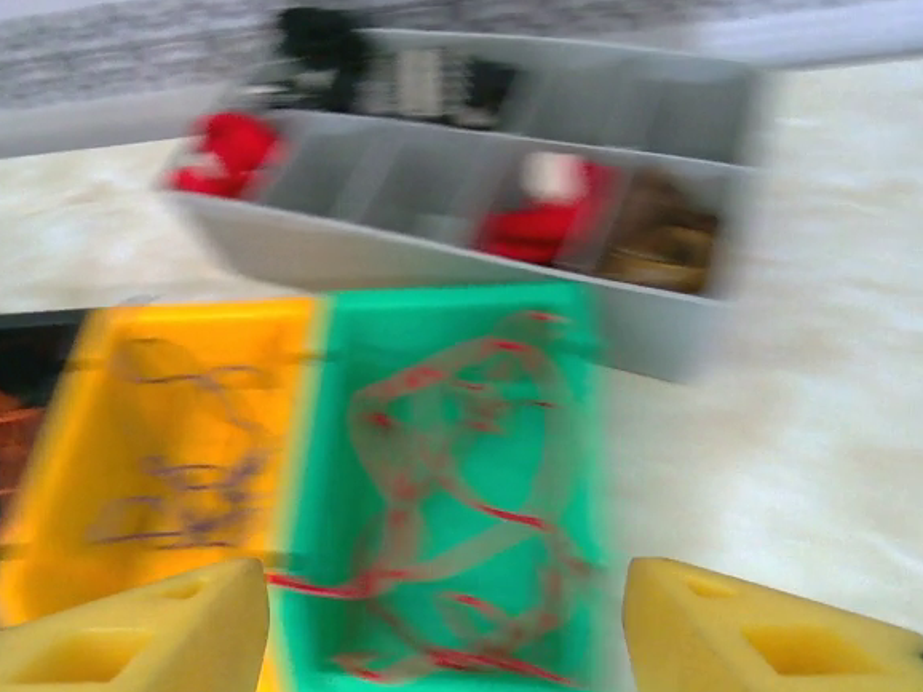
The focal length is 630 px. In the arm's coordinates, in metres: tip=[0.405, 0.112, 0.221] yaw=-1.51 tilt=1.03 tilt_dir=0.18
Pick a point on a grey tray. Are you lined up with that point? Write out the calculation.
Grey tray: pixel (376, 202)
Spot straight below the gripper: (532, 684)
Error right in the image ≈ -0.064 m
Error up in the image ≈ 0.232 m
Image right, in the arm's axes = (cos(yaw), sin(yaw)) = (cos(-1.51), sin(-1.51)) = (0.061, -0.998)
Image up, in the arm's axes = (-sin(yaw), cos(yaw)) = (0.998, 0.061)
Move = error right * image right + error up * image up = -0.064 * (0.061, -0.998) + 0.232 * (0.998, 0.061) = (0.228, 0.078) m
New position = tip + move = (0.405, 0.112) + (0.228, 0.078) = (0.633, 0.190) m
Length of the move = sqrt(0.228^2 + 0.078^2) = 0.241 m
Lined up (within 0.02 m)? 0.241 >= 0.02, so no
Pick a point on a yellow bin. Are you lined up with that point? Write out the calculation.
Yellow bin: pixel (160, 477)
Spot straight below the gripper: (532, 684)
Error right in the image ≈ -0.194 m
Error up in the image ≈ 0.105 m
Image right, in the arm's axes = (cos(yaw), sin(yaw)) = (cos(-1.51), sin(-1.51)) = (0.061, -0.998)
Image up, in the arm's axes = (-sin(yaw), cos(yaw)) = (0.998, 0.061)
Move = error right * image right + error up * image up = -0.194 * (0.061, -0.998) + 0.105 * (0.998, 0.061) = (0.093, 0.200) m
New position = tip + move = (0.405, 0.112) + (0.093, 0.200) = (0.498, 0.312) m
Length of the move = sqrt(0.093^2 + 0.200^2) = 0.221 m
Lined up (within 0.02 m)? 0.221 >= 0.02, so no
